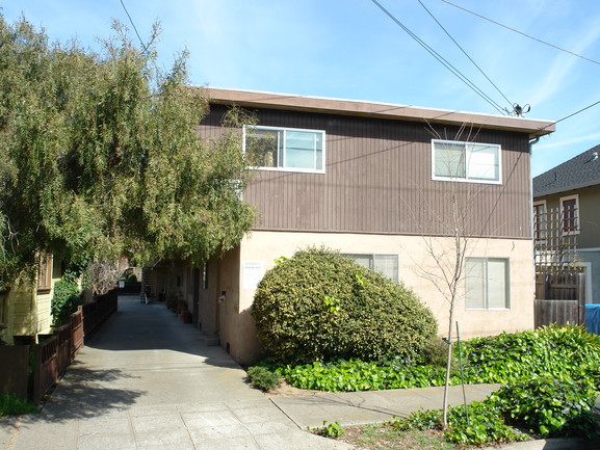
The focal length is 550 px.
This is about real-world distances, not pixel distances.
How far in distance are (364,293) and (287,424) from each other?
3.28m

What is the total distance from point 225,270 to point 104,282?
1337 cm

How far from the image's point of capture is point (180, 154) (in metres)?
7.24

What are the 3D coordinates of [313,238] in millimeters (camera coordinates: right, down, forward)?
(298, 297, 12057)

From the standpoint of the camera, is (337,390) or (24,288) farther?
(24,288)

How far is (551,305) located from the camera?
14.2 meters

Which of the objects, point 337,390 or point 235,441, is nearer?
point 235,441

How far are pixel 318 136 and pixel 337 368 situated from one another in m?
5.25

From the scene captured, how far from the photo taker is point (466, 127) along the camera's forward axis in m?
13.4

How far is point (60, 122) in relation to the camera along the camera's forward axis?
6.60m

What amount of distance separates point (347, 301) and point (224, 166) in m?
3.46

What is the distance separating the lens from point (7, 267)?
6.89 metres

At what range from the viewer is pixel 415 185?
42.7 ft

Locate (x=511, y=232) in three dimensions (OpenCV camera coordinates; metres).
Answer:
(5.24, 0.18, 13.62)

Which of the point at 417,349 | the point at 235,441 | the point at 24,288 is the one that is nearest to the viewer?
the point at 235,441

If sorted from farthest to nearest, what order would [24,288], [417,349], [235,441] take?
1. [24,288]
2. [417,349]
3. [235,441]

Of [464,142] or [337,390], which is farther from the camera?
[464,142]

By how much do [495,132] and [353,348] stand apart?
708 cm

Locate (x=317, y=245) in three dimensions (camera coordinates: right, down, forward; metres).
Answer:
(0.39, 0.46, 12.02)

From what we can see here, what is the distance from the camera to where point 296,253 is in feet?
37.0

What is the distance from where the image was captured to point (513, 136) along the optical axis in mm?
13880

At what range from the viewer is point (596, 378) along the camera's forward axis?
9.31 meters

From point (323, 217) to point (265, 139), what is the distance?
2144 millimetres
